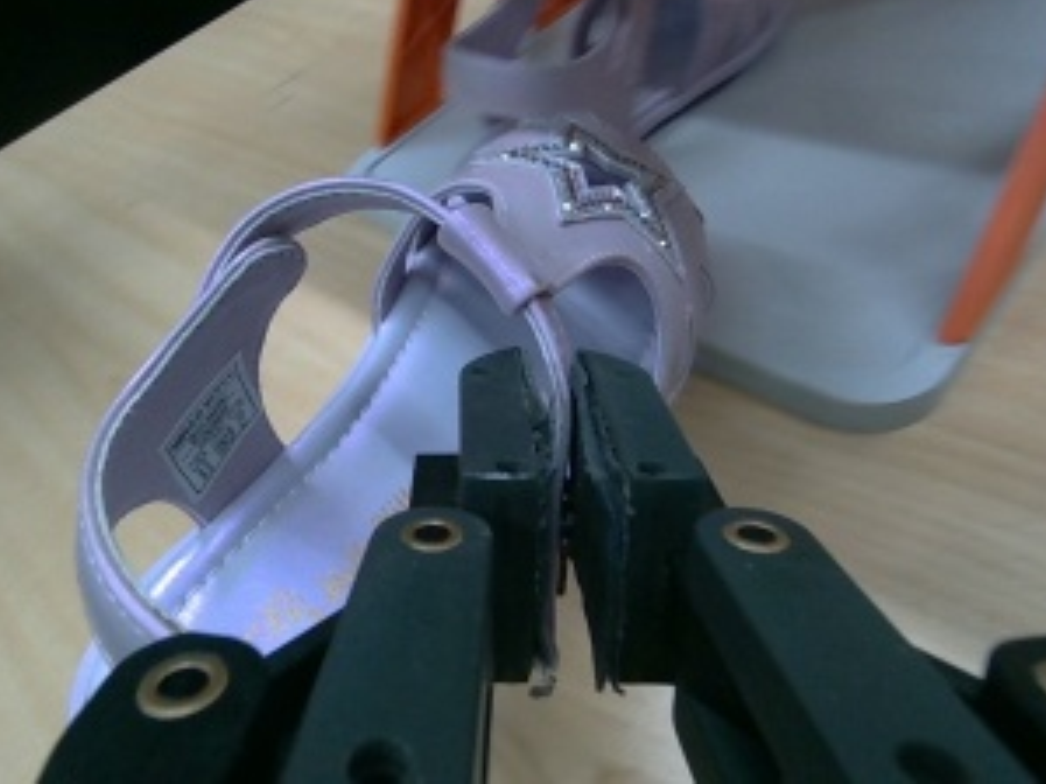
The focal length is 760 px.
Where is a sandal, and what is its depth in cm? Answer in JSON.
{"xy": [547, 253], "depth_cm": 13.1}
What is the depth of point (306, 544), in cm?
16.3
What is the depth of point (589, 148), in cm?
16.0
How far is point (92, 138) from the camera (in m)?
0.457
